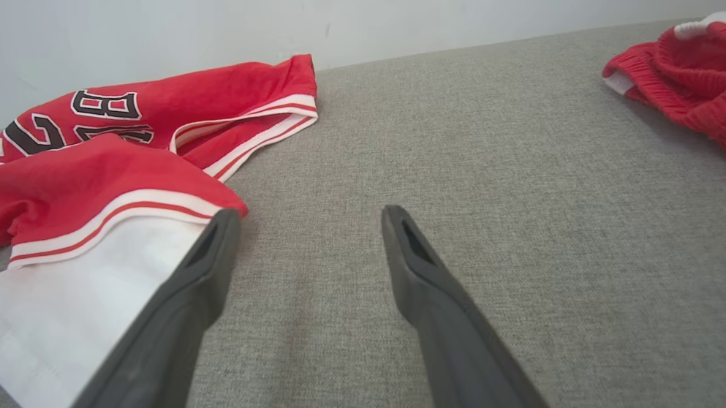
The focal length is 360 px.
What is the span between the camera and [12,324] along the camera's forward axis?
152 mm

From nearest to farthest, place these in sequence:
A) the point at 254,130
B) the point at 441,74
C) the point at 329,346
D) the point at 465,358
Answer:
1. the point at 465,358
2. the point at 329,346
3. the point at 254,130
4. the point at 441,74

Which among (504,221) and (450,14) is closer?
(504,221)

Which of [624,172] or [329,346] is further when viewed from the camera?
[624,172]

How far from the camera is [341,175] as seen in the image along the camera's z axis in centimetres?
21.8

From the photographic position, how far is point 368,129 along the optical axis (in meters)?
0.253

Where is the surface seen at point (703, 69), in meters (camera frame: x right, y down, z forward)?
(0.182, -0.072, 0.204)

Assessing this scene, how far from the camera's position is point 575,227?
171 millimetres

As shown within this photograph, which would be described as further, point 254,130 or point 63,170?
point 254,130

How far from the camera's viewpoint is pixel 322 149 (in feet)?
0.794

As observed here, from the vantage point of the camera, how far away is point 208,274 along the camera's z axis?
0.082 m

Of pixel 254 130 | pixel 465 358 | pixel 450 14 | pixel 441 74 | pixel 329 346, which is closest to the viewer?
pixel 465 358

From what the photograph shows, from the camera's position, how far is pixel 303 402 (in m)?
0.130

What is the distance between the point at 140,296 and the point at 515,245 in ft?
0.564

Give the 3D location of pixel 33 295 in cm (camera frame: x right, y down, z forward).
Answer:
(-17.0, 4.7, 16.3)

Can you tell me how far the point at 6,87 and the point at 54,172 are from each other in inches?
25.34

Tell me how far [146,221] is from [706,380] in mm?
226

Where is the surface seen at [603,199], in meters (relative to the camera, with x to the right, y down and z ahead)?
(0.114, -0.002, 0.180)

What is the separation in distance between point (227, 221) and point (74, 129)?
25.0 cm

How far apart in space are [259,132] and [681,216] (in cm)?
24.7

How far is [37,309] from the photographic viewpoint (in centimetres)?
15.7

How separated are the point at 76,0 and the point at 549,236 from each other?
2.276 ft

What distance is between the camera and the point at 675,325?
5.35 inches
